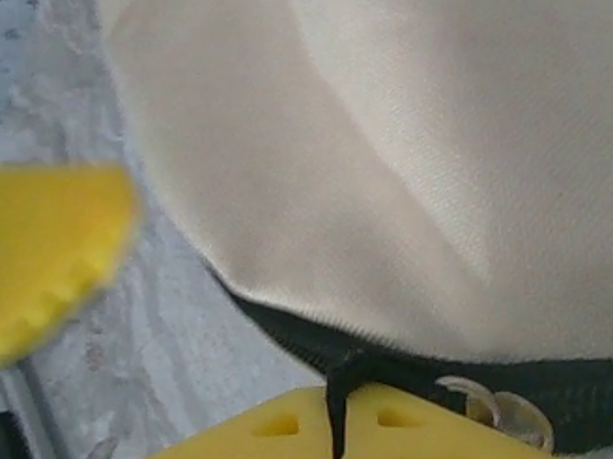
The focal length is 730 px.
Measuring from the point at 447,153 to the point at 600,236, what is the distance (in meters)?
0.030

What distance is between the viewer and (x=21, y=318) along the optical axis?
0.203m

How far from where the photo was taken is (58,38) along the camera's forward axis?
1.566 feet

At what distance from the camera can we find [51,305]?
20.6cm

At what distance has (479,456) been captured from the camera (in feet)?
0.242

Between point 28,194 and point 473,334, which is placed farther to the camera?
point 28,194

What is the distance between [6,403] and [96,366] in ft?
0.433

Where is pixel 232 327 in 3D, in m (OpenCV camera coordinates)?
(-0.031, 0.040, 0.312)

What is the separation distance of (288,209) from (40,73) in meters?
0.414

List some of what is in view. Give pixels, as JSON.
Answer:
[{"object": "metal ring", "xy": [496, 411]}]

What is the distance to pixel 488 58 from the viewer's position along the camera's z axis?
131 mm

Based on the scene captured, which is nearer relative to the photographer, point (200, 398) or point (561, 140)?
point (561, 140)

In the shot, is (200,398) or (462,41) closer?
(462,41)

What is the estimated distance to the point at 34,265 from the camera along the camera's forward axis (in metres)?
0.204

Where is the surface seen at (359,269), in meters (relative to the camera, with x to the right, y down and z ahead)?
(0.009, 0.007, 0.129)

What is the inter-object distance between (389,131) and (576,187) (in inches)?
1.37

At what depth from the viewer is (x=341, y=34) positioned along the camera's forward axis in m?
0.142

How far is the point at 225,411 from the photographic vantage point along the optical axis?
1.029ft
